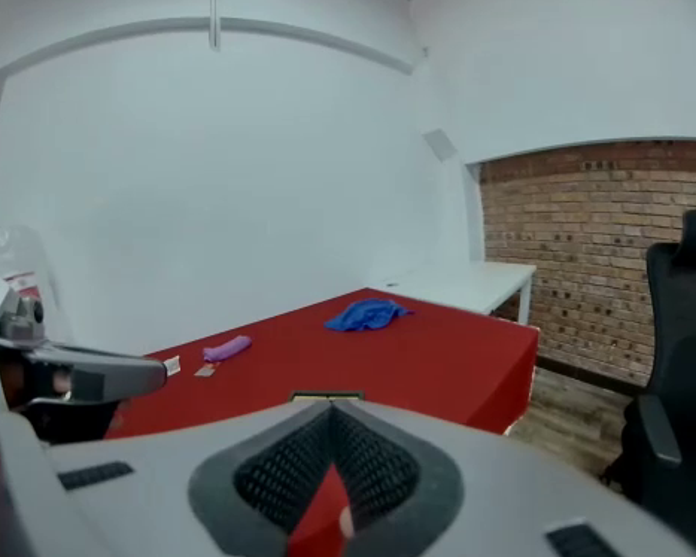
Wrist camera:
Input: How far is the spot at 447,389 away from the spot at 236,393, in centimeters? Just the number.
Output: 45.3
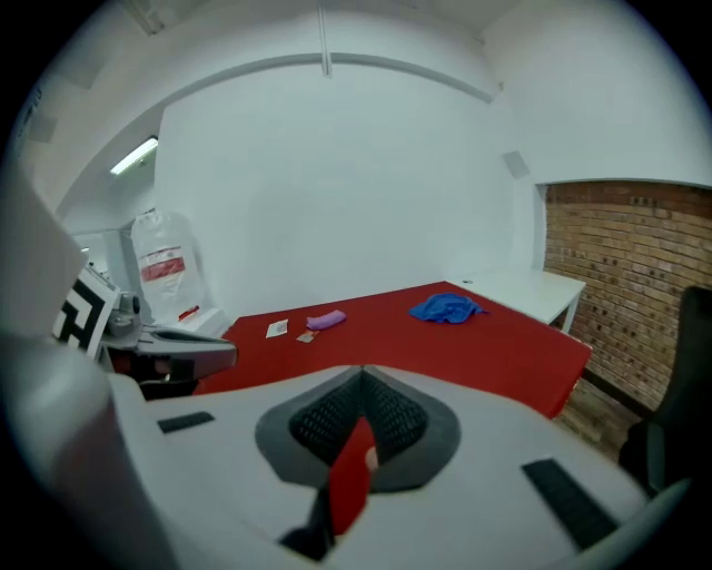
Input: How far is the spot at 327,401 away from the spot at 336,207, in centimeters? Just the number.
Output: 80.9
